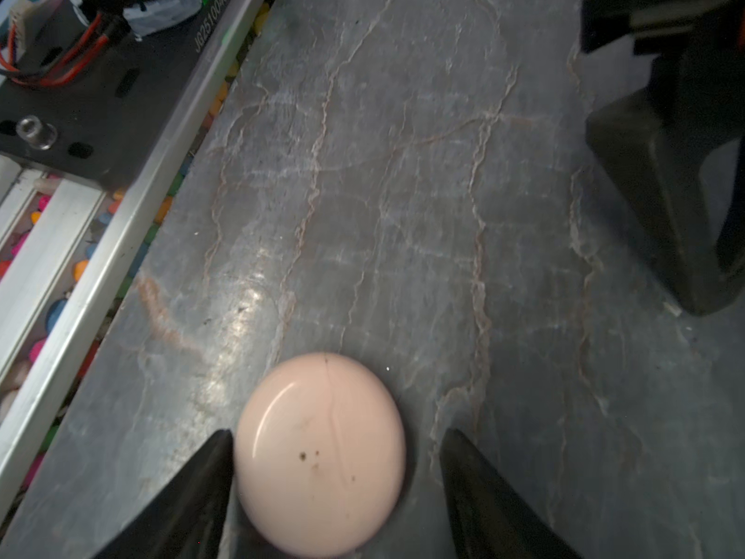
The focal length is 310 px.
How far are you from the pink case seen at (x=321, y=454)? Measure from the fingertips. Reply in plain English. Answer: The pink case seen at (x=321, y=454) is located 1.3 centimetres from the end effector's fingertips.
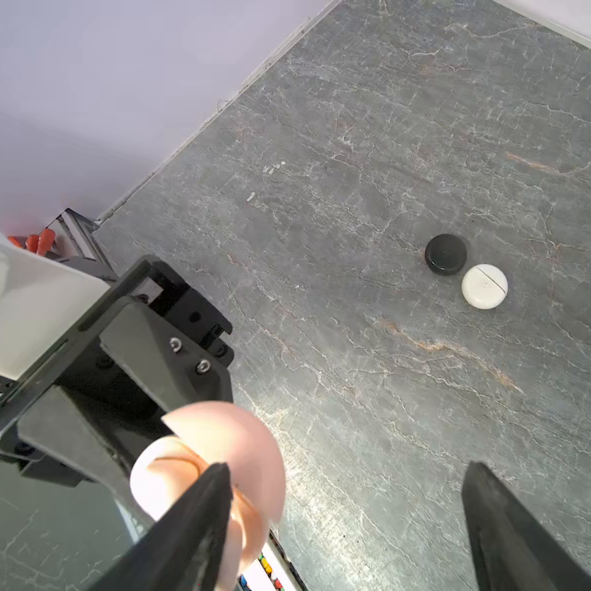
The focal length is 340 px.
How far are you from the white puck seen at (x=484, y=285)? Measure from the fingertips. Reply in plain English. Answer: The white puck seen at (x=484, y=285) is located 33.9 centimetres from the end effector's fingertips.
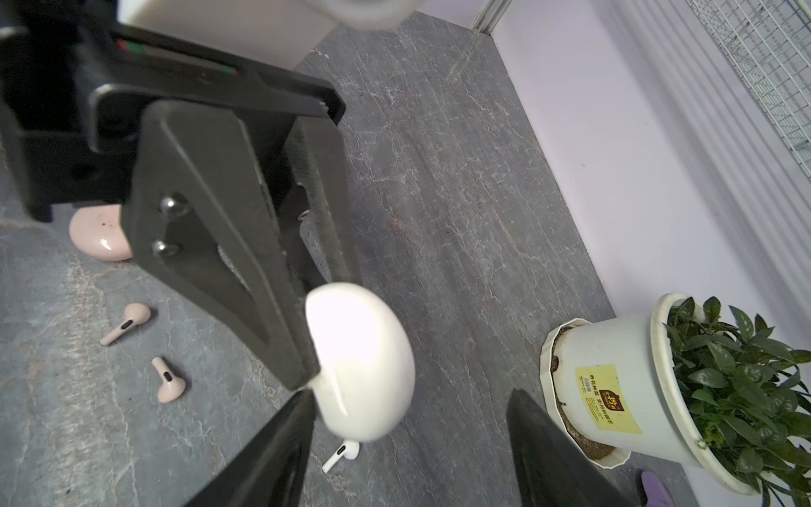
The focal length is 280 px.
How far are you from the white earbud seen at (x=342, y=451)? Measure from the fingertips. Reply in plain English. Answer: The white earbud seen at (x=342, y=451) is located 19.0 centimetres from the end effector's fingertips.
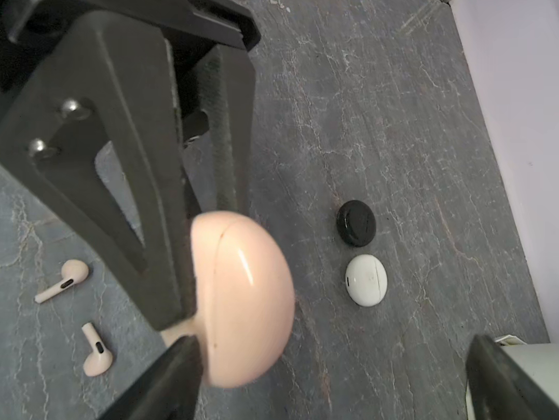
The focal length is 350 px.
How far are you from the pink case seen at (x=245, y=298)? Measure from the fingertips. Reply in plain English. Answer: The pink case seen at (x=245, y=298) is located 2.8 centimetres from the end effector's fingertips.
